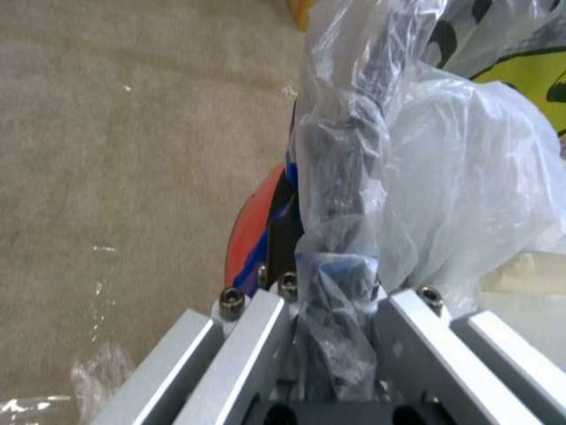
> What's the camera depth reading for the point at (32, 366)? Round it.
Roughly 15in.
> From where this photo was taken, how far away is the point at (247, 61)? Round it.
Roughly 34in.
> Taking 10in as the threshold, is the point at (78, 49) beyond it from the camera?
Yes.
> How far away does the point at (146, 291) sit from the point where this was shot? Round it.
Roughly 19in.
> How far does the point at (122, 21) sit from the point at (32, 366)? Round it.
Roughly 26in.
